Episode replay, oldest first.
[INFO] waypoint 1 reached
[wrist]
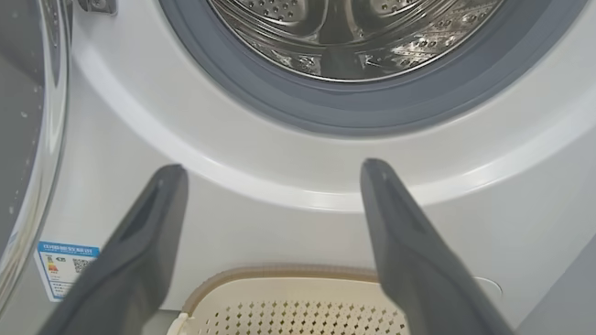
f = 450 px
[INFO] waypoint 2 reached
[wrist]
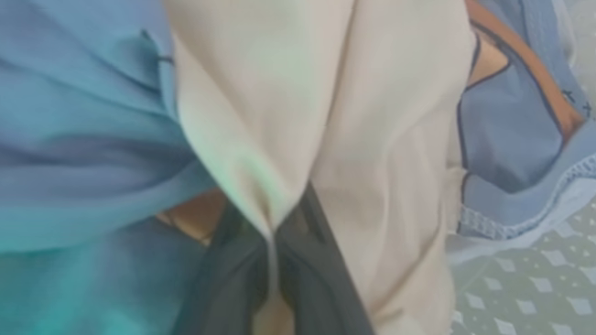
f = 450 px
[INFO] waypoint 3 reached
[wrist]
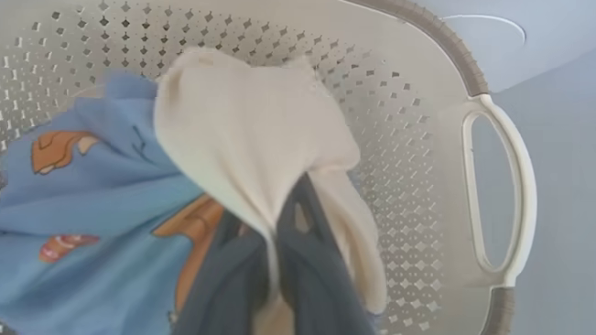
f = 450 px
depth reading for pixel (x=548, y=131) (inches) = 18.3
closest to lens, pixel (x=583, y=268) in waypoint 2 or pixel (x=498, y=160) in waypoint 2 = pixel (x=498, y=160) in waypoint 2
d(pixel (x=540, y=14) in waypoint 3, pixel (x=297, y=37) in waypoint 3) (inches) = 6.5
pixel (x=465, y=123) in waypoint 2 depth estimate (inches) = 4.4
